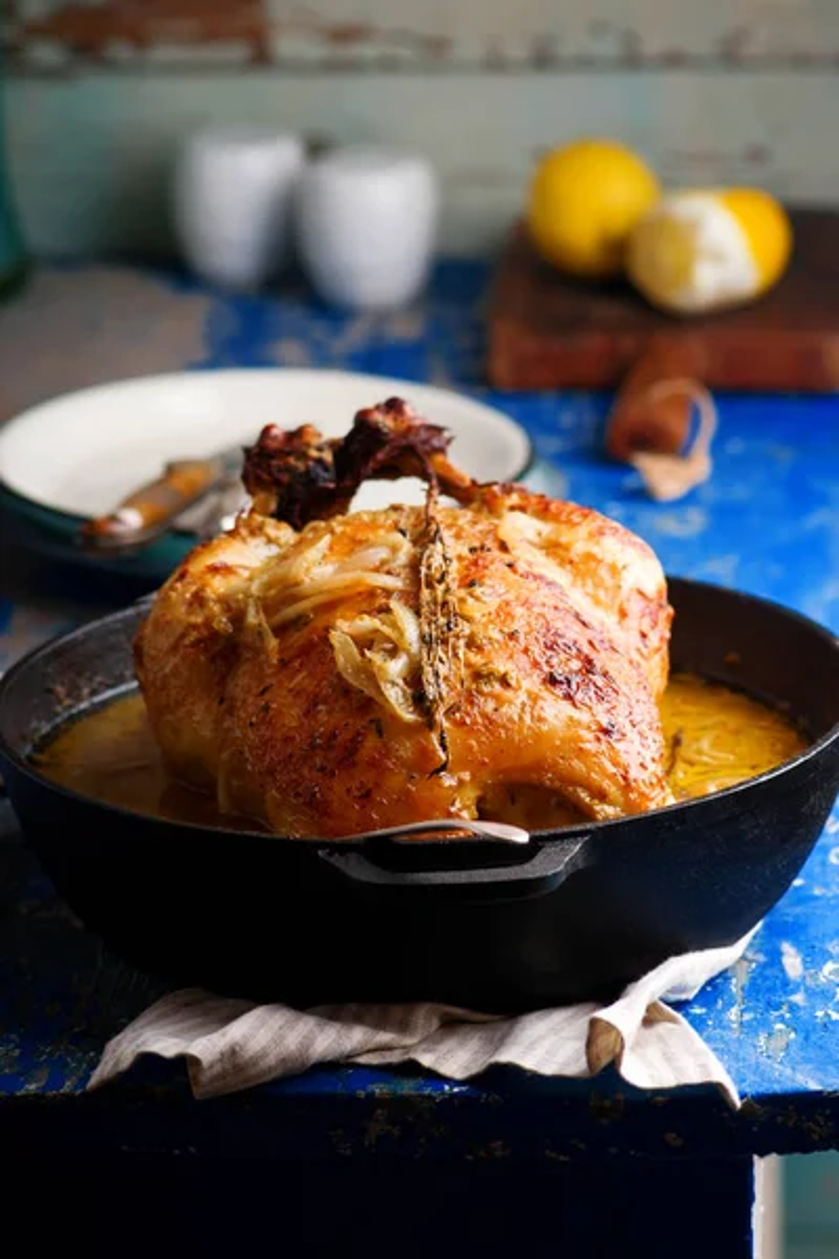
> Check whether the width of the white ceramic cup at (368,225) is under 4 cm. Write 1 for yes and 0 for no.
0
